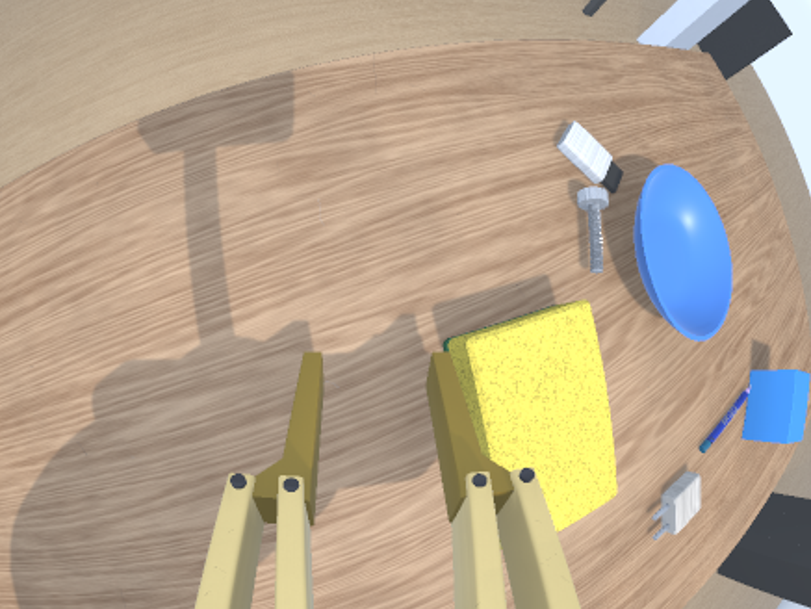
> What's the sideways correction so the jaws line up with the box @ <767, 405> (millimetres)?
Right by 343 mm.
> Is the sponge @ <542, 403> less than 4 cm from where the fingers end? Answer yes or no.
No.
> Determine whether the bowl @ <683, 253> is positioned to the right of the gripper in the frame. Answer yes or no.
Yes.
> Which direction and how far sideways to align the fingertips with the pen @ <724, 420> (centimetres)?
Right by 28.3 cm.
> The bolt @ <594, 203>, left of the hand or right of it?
Right.
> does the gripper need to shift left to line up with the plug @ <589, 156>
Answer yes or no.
No.
